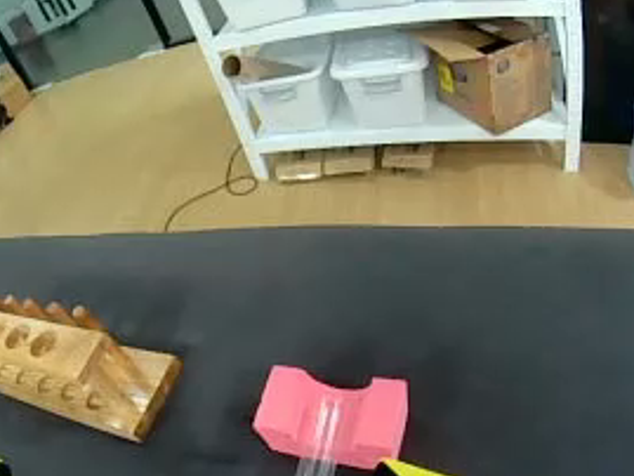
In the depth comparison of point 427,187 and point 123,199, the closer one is point 427,187.
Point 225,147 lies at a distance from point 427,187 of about 3.1 ft.
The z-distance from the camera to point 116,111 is 9.2 ft.
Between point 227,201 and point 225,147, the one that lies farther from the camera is point 225,147.
